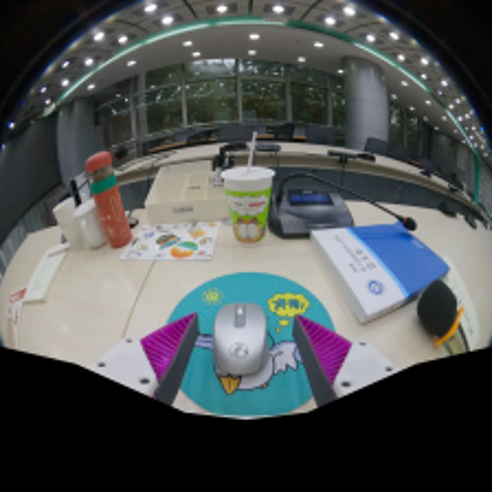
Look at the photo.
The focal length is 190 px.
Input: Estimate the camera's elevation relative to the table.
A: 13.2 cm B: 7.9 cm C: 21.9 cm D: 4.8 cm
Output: C
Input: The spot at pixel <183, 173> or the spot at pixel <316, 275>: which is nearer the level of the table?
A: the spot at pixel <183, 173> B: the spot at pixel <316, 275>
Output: B
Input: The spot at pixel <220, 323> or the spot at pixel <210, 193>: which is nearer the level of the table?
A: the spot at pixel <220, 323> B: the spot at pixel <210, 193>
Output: A
